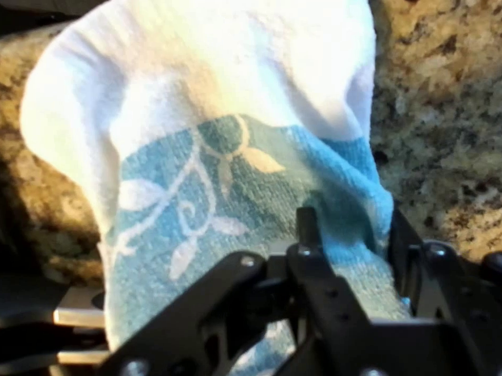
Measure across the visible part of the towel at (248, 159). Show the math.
Real size: about 12.4 cm
Opposite edges: (71, 179), (369, 147)
Size in the image = sqrt((369 - 71)^2 + (179 - 147)^2) = 300 px
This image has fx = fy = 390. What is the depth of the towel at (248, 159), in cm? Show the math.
Depth = focal length * real size / size in the image = 390 * 12.4 / 300 = 16.1 cm
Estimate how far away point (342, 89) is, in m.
0.144
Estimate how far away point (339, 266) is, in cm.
14.7
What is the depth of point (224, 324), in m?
0.100
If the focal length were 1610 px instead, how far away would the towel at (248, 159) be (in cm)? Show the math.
Depth = focal length * real size / size in the image = 1610 * 12.4 / 300 = 66.5 cm
